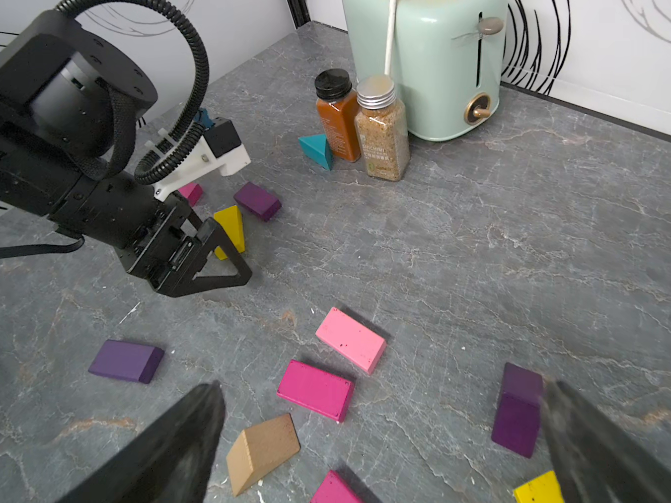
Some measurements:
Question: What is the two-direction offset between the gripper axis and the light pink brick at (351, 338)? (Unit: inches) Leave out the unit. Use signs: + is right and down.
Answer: -1.2, 5.7

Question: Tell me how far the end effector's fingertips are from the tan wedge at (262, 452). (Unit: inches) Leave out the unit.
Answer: 8.7

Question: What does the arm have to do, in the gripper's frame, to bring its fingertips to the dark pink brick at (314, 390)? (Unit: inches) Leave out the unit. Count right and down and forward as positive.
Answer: -2.3, 6.5, 4.9

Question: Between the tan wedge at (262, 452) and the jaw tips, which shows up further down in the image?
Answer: the tan wedge at (262, 452)

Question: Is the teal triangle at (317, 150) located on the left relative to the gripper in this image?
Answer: yep

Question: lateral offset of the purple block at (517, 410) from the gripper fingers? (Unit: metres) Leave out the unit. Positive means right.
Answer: 0.098

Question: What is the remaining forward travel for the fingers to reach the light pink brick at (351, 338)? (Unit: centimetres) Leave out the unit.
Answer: 15.9

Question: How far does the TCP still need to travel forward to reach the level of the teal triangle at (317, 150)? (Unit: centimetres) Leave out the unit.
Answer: 36.4

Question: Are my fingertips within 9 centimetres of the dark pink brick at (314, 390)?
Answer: nope

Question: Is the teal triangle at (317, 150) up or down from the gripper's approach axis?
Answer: down

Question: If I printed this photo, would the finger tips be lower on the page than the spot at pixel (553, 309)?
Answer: yep

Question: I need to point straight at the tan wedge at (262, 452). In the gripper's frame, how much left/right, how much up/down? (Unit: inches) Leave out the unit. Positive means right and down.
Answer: -3.6, 7.1

